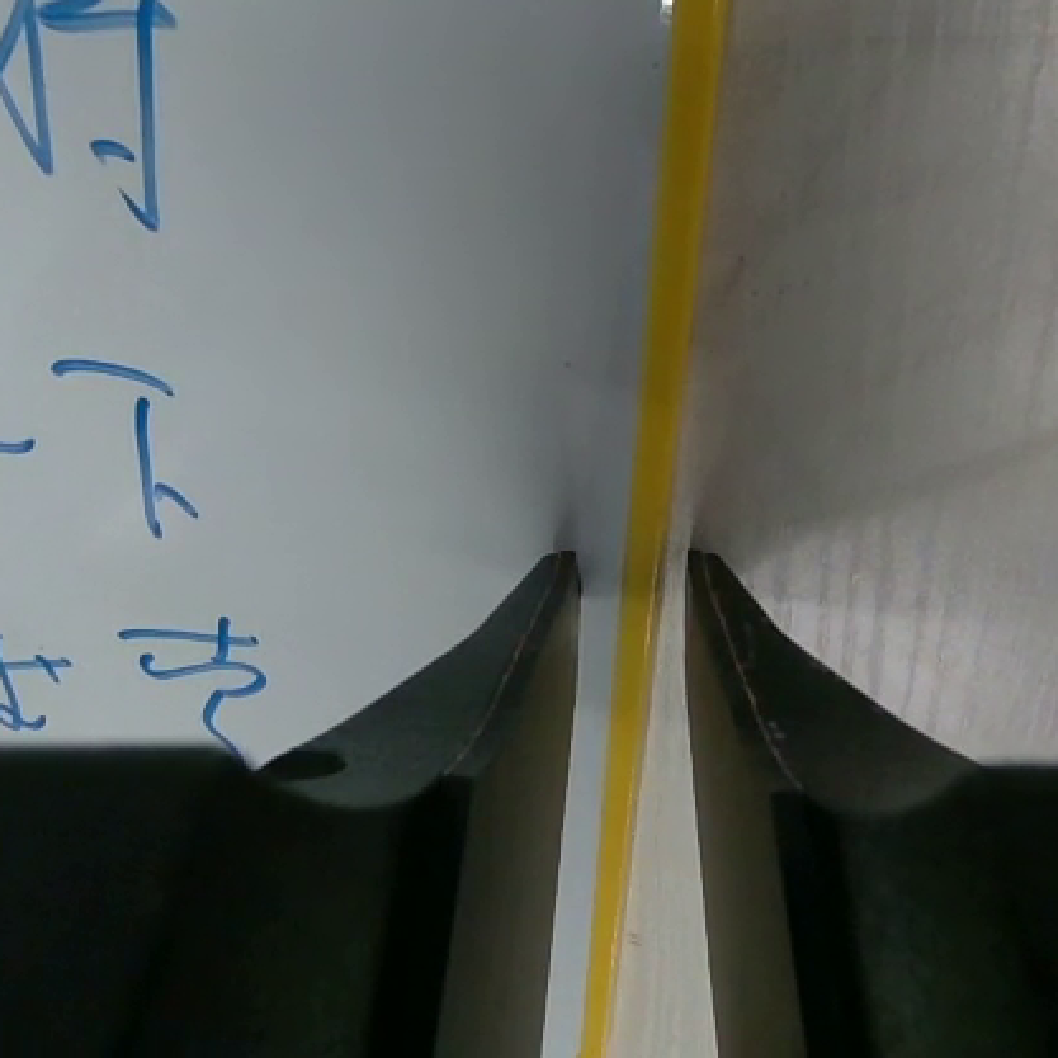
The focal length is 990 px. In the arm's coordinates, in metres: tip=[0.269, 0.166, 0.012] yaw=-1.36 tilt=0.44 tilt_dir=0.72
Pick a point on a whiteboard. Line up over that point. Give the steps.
Whiteboard: pixel (234, 153)
Where the gripper would land: (633, 562)
Offset right in the image ≈ -0.054 m
Offset up in the image ≈ 0.061 m
Image right, in the arm's axes = (cos(yaw), sin(yaw)) = (cos(-1.36), sin(-1.36)) = (0.209, -0.978)
Image up, in the arm's axes = (-sin(yaw), cos(yaw)) = (0.978, 0.209)
Move = offset right × image right + offset up × image up = -0.054 × (0.209, -0.978) + 0.061 × (0.978, 0.209) = (0.048, 0.066) m
Target = tip + move = (0.269, 0.166) + (0.048, 0.066) = (0.317, 0.232) m
Length of the move = √(0.048² + 0.066²) = 0.082 m
Lined up to begin with (within 0.02 m)? 0.082 ≥ 0.02, so no
